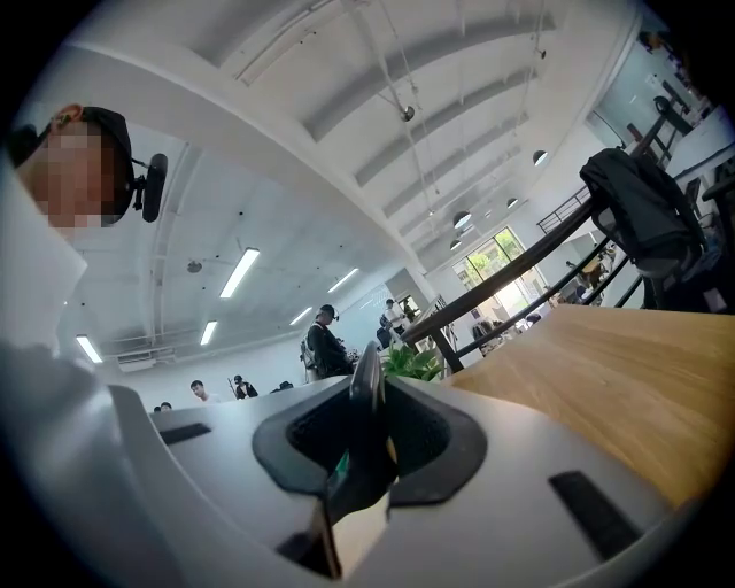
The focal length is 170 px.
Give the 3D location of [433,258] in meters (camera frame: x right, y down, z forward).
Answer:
(2.594, -1.318, 6.819)

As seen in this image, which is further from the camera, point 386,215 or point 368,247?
point 368,247

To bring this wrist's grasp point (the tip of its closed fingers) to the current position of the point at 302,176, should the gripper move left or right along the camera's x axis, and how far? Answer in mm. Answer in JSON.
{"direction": "left", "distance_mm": 423}

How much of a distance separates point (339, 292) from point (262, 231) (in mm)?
3857

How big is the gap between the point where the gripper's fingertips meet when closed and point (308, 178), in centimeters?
125.0

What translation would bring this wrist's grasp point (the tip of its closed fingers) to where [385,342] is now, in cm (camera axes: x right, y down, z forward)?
(52.2, 170.3, 563.8)

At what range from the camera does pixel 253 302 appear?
4626 millimetres

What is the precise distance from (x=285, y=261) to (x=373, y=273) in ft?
9.693

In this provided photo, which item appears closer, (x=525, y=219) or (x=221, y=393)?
(x=221, y=393)

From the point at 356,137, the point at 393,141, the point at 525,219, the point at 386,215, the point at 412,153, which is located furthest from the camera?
the point at 525,219

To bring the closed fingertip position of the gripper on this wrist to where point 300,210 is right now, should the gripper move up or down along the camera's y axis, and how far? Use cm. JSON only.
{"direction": "up", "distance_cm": 158.4}

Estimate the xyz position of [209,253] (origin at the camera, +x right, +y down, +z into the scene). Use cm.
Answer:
(-287.5, -68.0, 242.3)

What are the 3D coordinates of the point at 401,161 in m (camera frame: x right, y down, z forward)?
(0.661, -2.749, 3.152)

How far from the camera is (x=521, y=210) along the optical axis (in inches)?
218.39

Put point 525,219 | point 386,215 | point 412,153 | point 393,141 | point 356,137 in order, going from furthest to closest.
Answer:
point 525,219
point 386,215
point 412,153
point 393,141
point 356,137

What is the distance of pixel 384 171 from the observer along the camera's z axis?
3.147 meters

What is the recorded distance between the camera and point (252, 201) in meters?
2.231

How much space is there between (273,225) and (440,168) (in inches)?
166.36

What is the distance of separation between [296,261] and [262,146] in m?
3.926

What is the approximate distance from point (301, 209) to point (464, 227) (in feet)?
19.899

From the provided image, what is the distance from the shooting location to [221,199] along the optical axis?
72.80 inches

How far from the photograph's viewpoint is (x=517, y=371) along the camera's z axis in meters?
0.428

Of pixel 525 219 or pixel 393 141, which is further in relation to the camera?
pixel 525 219

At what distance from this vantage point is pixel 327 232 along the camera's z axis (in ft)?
13.350

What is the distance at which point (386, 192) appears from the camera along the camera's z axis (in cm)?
384.4

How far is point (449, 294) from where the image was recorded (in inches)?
269.51

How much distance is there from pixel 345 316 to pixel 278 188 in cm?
489.4
